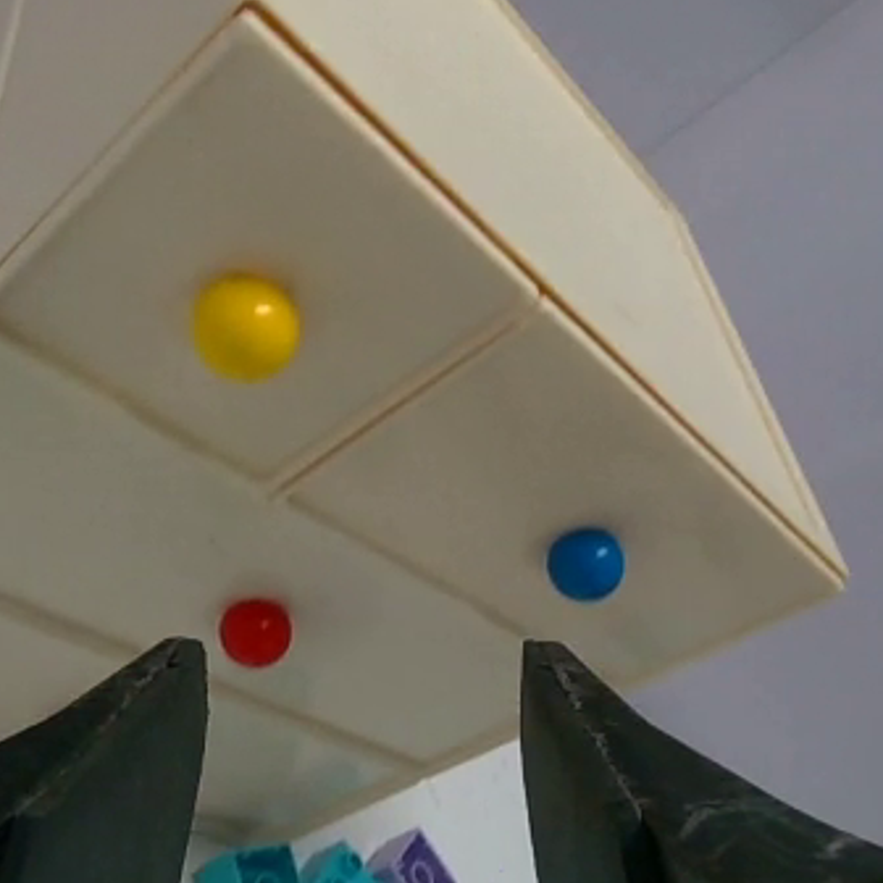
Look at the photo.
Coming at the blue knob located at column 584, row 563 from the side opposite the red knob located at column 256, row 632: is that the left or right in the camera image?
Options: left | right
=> right
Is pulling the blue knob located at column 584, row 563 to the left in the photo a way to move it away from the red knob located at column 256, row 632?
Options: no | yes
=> no
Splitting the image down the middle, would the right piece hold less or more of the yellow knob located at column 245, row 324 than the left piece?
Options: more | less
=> less
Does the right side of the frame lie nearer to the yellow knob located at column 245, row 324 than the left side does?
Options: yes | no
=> no
